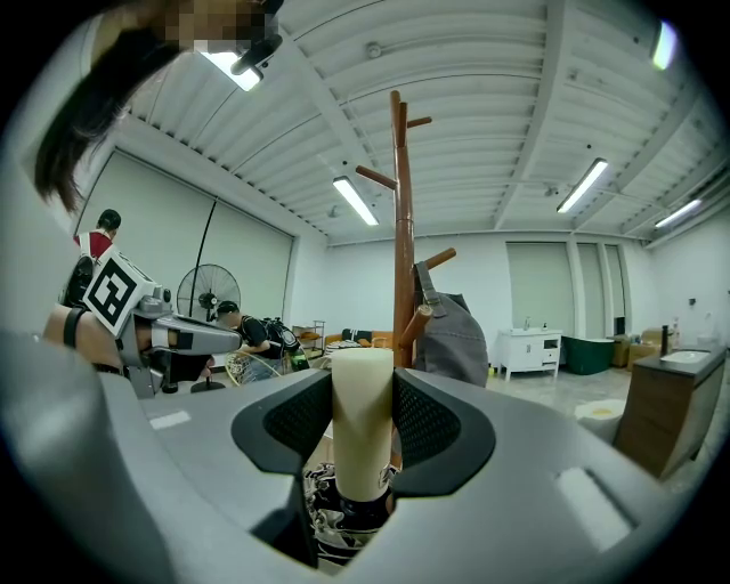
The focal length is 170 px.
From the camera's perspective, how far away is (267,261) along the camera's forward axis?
3.01m

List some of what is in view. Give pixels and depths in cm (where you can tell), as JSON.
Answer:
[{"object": "grey bag", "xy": [452, 337], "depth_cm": 20.3}, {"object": "coat stand", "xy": [399, 229], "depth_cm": 28.4}, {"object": "umbrella", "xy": [362, 445]}]

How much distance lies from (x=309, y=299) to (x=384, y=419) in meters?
3.93

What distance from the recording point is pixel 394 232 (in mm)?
3624

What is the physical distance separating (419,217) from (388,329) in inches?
90.35

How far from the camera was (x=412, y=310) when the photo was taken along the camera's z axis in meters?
0.26

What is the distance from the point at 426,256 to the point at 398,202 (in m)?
3.35

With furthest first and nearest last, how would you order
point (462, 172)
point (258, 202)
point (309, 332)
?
point (309, 332) > point (258, 202) > point (462, 172)

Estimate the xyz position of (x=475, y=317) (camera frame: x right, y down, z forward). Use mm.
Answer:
(1995, 574, 2783)

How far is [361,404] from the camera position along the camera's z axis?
0.317 feet

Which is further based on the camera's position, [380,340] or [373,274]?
[373,274]

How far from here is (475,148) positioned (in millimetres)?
1437

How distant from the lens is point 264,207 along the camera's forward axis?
259.9 cm

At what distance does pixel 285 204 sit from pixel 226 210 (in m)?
1.08

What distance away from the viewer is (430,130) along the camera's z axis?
4.417 ft

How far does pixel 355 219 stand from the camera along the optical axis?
3423mm

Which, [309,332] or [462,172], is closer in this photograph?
[462,172]

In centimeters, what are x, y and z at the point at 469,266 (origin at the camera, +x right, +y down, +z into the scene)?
(198.8, -37.5, 297.4)
